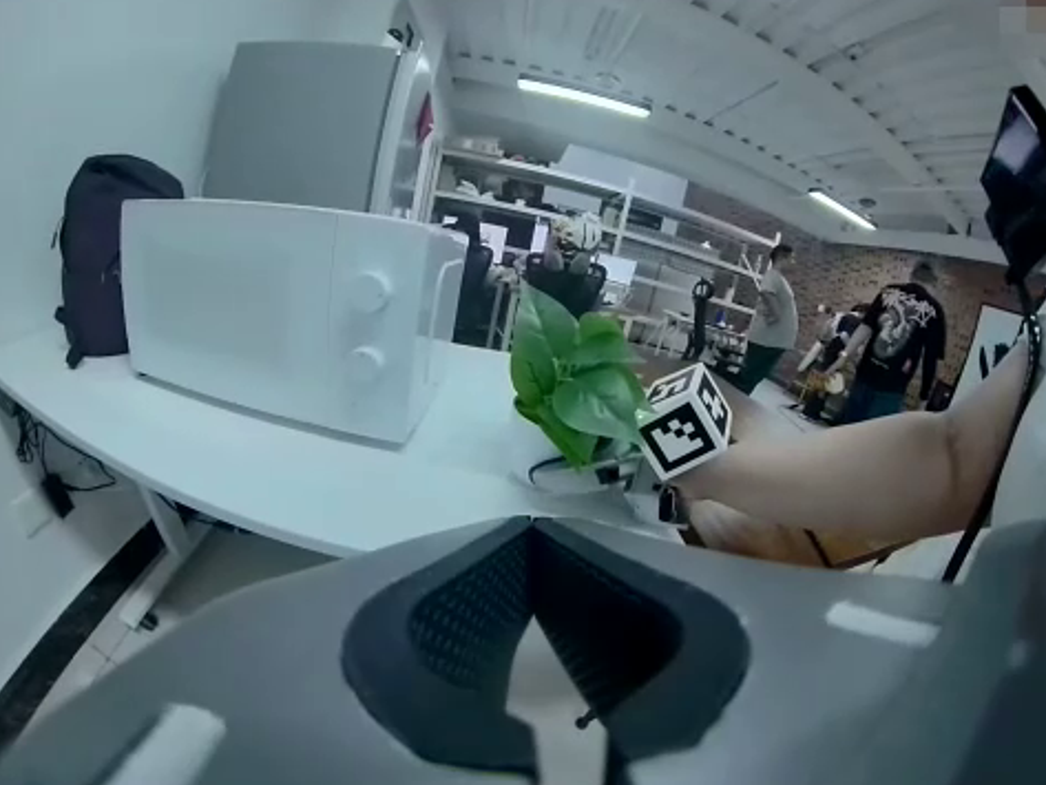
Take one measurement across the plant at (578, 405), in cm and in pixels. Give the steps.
True span ≈ 12.8 cm
Opposite edges: (578, 321), (578, 467)
Span in the image = 467 - 321 = 146 px
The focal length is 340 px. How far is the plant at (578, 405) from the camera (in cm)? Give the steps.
Distance from the camera = focal length × true span / span in the image = 340 × 12.8 / 146 = 29.8 cm
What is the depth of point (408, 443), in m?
0.388
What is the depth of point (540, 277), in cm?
201.2
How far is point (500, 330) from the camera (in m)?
2.978
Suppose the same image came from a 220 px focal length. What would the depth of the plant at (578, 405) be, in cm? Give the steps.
Distance from the camera = focal length × true span / span in the image = 220 × 12.8 / 146 = 19.3 cm
